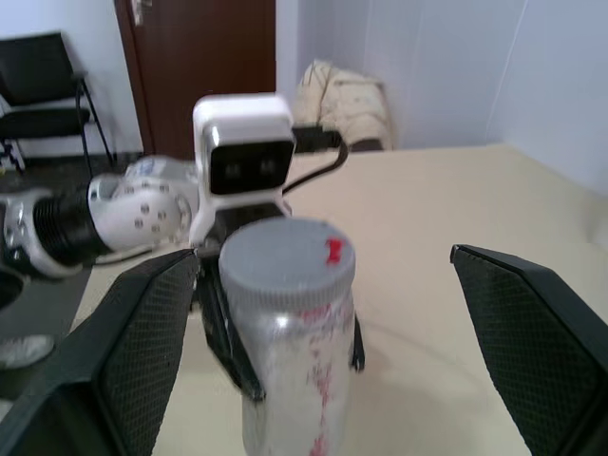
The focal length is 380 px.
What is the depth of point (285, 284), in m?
0.12
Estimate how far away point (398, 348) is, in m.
0.35
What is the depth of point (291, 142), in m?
0.18
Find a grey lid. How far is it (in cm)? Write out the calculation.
Position in the image: (281, 263)
Endpoints: (219, 264), (354, 264)
Size in the image = 354 - 219 = 135 px
True size ~ 5.0 cm
Depth = focal length * true size / size in the image = 380 * 5.0 / 135 = 14.1 cm
